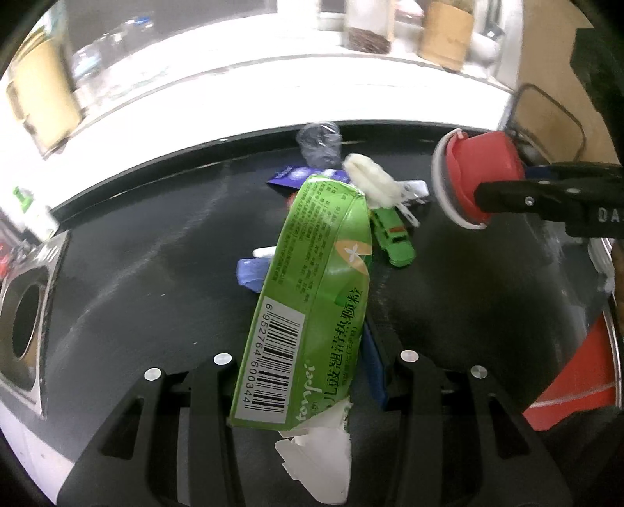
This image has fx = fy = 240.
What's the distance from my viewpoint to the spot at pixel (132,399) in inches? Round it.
2 inches
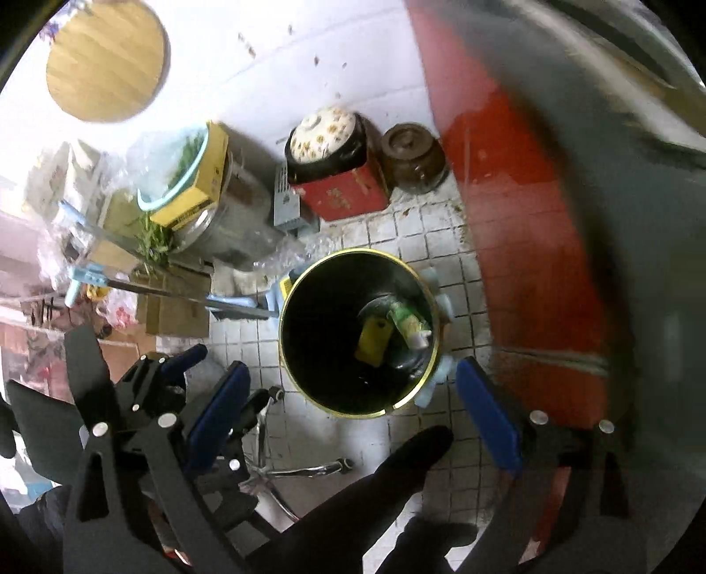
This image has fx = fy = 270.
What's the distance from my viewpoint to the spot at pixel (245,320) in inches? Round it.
40 inches
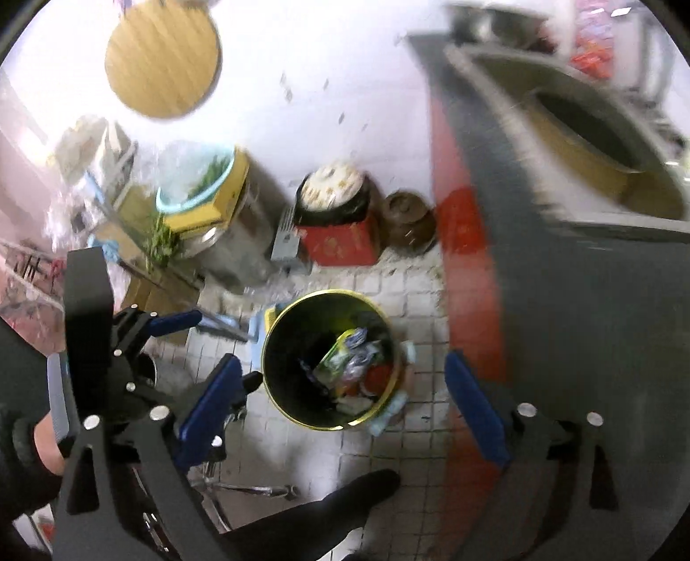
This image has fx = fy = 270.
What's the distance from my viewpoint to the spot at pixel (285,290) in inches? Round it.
40 inches
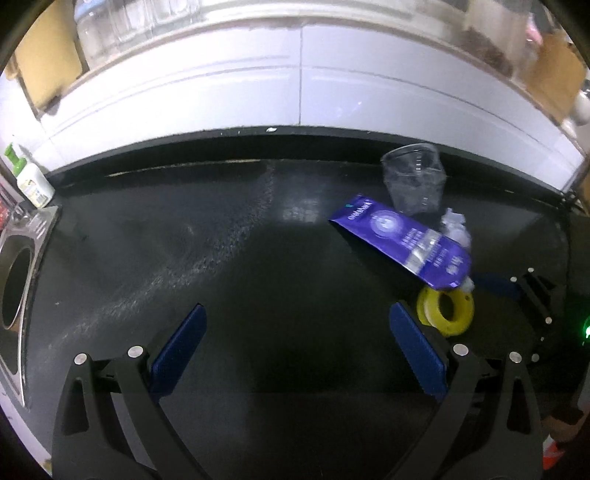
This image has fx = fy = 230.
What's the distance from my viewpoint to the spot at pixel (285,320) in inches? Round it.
7 inches
